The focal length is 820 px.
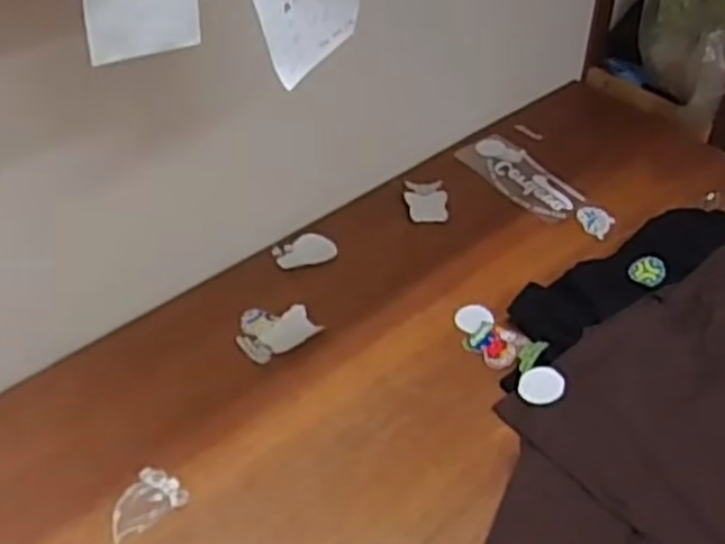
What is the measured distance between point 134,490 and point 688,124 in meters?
1.177

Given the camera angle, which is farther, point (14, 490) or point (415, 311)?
point (415, 311)

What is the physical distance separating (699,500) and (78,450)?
71.5cm

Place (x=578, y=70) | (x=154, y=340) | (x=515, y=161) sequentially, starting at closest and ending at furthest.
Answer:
1. (x=154, y=340)
2. (x=515, y=161)
3. (x=578, y=70)

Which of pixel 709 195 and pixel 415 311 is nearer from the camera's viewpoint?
pixel 415 311

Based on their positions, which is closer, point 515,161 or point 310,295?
point 310,295

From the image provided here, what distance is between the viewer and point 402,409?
1.042m

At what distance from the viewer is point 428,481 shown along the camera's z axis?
3.144ft

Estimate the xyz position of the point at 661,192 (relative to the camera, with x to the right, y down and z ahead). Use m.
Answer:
(0.516, -0.137, 1.360)

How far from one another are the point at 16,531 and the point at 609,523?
0.630 m

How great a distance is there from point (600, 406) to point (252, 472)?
429 mm

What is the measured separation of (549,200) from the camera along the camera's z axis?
4.468 feet

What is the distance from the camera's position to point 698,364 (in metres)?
1.054

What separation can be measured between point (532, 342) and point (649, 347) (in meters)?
0.159

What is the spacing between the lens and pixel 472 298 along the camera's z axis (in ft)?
3.845

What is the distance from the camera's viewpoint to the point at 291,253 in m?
1.250

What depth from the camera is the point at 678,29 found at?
1.505 meters

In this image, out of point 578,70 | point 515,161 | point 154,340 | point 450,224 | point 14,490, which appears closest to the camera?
point 14,490

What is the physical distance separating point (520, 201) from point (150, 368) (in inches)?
24.97

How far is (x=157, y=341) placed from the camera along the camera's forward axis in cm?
112.4

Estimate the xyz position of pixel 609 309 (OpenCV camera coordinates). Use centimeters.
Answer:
(35.1, 5.4, 113.4)

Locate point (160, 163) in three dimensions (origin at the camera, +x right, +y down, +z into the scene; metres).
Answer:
(-0.262, -0.145, 1.134)

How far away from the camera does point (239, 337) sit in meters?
1.124
